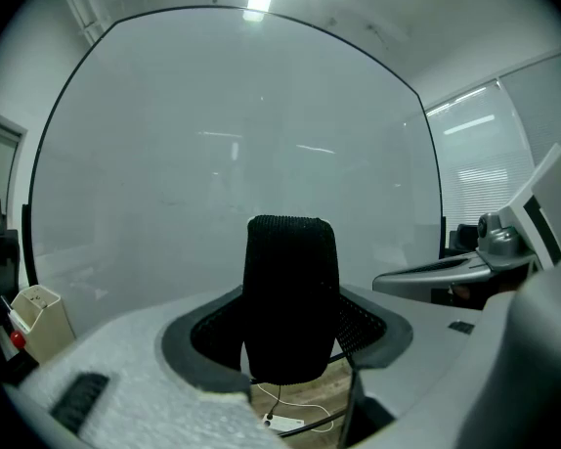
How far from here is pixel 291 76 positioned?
191 millimetres

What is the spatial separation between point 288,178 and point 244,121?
0.337 feet

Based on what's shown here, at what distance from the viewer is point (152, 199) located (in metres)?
0.15

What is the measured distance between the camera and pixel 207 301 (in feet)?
0.24

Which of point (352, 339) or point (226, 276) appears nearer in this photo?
point (352, 339)

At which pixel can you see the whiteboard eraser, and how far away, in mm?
[288,296], 89 mm

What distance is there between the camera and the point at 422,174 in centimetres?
31.9

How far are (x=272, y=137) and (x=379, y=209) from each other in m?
0.24

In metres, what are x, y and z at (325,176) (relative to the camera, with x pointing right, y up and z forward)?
(0.071, 0.075, 0.217)

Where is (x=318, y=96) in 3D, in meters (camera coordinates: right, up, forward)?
(0.066, 0.232, 0.208)

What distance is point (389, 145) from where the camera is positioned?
0.872 feet

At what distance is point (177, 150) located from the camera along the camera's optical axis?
15.5 cm

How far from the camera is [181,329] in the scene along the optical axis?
49mm

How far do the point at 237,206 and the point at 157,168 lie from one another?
0.12m

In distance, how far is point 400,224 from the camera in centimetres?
28.1

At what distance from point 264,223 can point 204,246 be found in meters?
0.12

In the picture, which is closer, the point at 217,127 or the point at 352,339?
the point at 352,339
